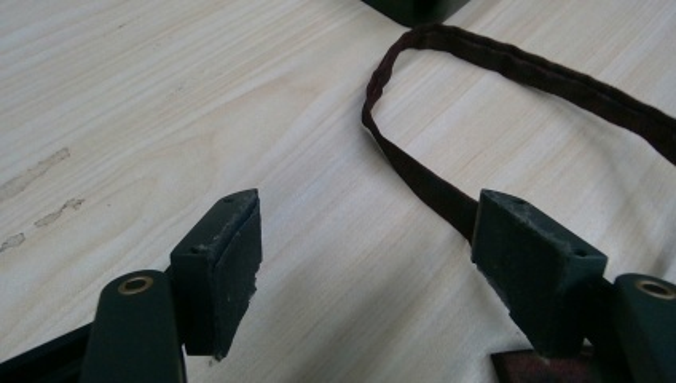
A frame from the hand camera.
the surface at [171, 280] distance from lens = 6.9 cm
the surface at [458, 63] depth value = 17.6 cm
the surface at [346, 67] range from camera = 17.3 cm
